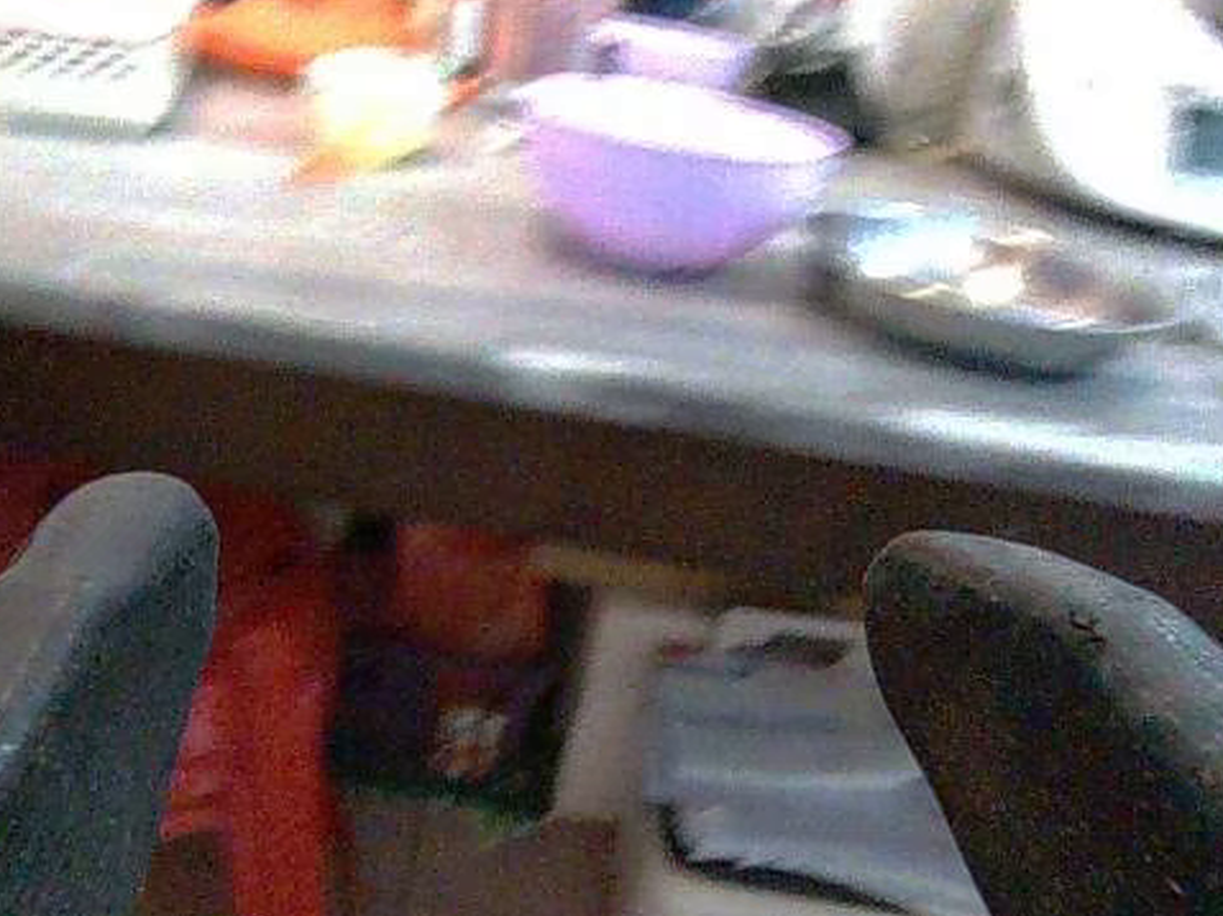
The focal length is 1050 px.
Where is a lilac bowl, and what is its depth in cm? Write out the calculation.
Location: (663, 175)
Opposite edges: (530, 155), (815, 202)
Size in pixels = sqrt((815 - 530)**2 + (202 - 155)**2) = 289 px
Actual size ~ 12.6 cm
Distance = focal length * actual size / size in pixels = 1050 * 12.6 / 289 = 45.8 cm
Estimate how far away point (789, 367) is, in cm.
40.2
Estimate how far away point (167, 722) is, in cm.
8.5
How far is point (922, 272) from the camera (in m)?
0.499
